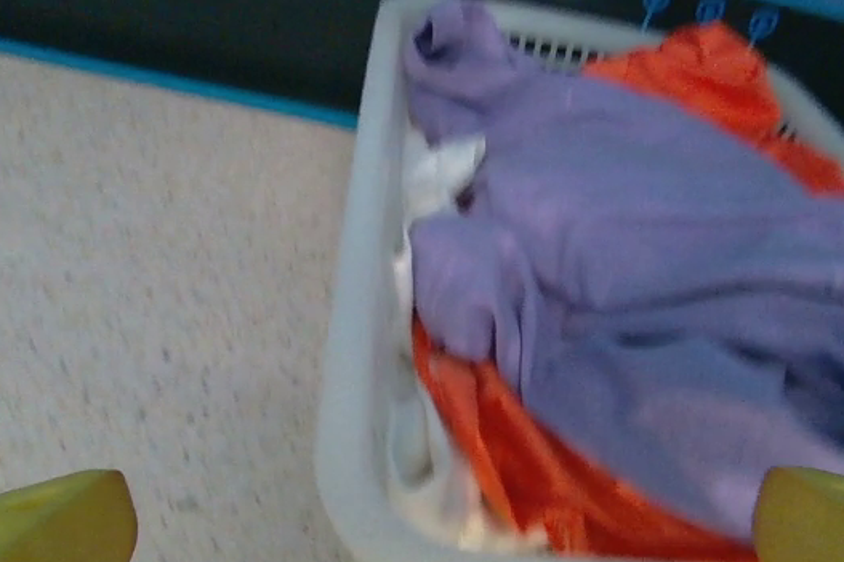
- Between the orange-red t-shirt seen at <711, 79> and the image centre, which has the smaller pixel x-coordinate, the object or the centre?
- The centre.
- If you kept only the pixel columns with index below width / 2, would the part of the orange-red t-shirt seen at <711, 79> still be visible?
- No.
